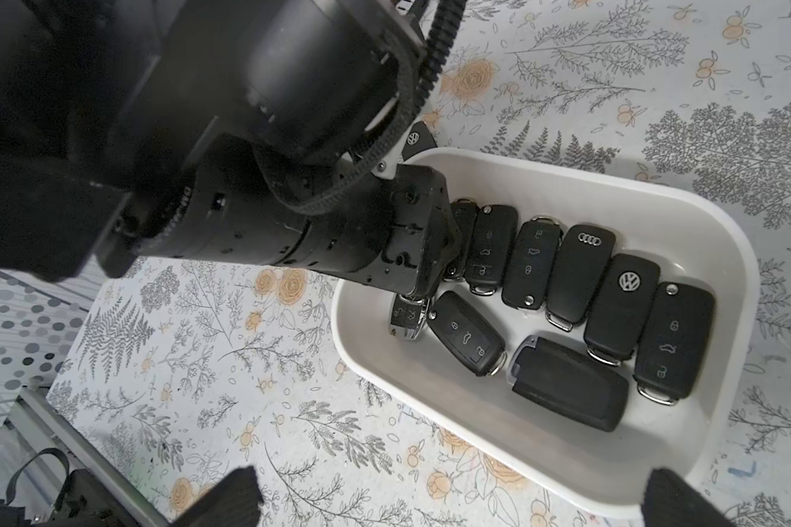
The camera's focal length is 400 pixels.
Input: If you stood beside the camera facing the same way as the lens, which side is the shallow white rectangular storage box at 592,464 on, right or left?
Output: right
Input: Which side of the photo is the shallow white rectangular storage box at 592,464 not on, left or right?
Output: left
